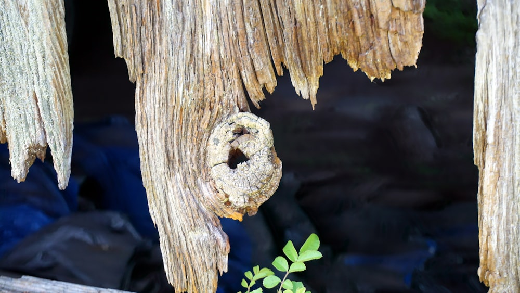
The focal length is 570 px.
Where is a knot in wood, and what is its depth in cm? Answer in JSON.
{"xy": [243, 162], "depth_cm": 29.7}
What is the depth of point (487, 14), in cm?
26.6
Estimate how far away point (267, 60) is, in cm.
30.2
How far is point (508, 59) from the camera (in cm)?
26.6
